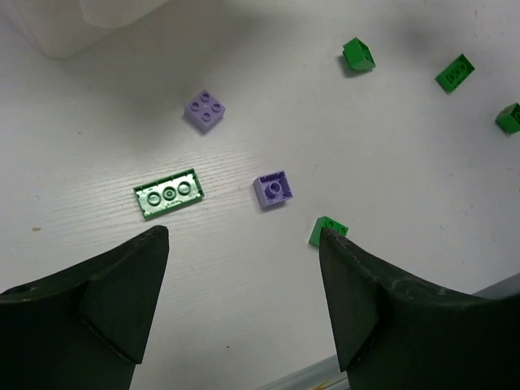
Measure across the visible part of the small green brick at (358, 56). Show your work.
Physical size ≈ 4.4 cm
Opposite edges: (350, 41), (365, 70)
Size in pixels = √((365 - 350)² + (70 - 41)²) = 33 px
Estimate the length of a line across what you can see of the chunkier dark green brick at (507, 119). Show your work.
Physical size ≈ 3.9 cm
Opposite edges: (507, 107), (507, 133)
Size in pixels = 133 - 107 = 26 px
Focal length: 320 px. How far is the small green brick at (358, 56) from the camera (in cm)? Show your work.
Distance = focal length × physical size / size in pixels = 320 × 4.4 / 33 = 42.7 cm
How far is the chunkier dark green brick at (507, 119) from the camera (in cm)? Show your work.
Distance = focal length × physical size / size in pixels = 320 × 3.9 / 26 = 48.0 cm
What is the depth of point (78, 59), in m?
0.334
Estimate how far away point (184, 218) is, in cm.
33.0
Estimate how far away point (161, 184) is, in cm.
32.5
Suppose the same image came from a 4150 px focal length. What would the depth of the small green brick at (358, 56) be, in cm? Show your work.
Distance = focal length × physical size / size in pixels = 4150 × 4.4 / 33 = 553.3 cm
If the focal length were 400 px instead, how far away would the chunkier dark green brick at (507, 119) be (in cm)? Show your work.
Distance = focal length × physical size / size in pixels = 400 × 3.9 / 26 = 60.0 cm
